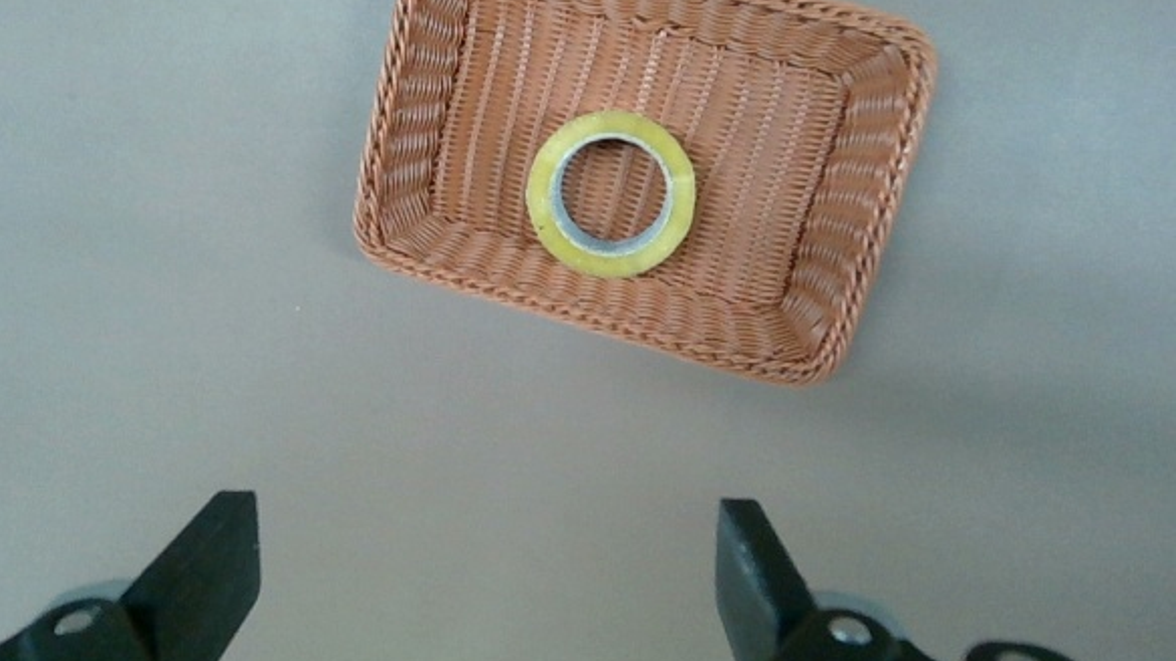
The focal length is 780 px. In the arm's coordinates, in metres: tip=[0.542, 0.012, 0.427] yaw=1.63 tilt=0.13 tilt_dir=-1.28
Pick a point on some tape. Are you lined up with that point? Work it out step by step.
Tape: pixel (609, 258)
Where the gripper would land: (597, 266)
Error right in the image: about 0.008 m
Error up in the image: about 0.006 m
Image right, in the arm's axes = (cos(yaw), sin(yaw)) = (cos(1.63), sin(1.63)) = (-0.059, 0.998)
Image up, in the arm's axes = (-sin(yaw), cos(yaw)) = (-0.998, -0.059)
Move = error right * image right + error up * image up = 0.008 * (-0.059, 0.998) + 0.006 * (-0.998, -0.059) = (-0.006, 0.008) m
Goal = tip + move = (0.542, 0.012) + (-0.006, 0.008) = (0.536, 0.020) m
Length of the move = sqrt((-0.006)^2 + 0.008^2) = 0.010 m
Lined up (within 0.02 m)? 0.010 < 0.02, so yes
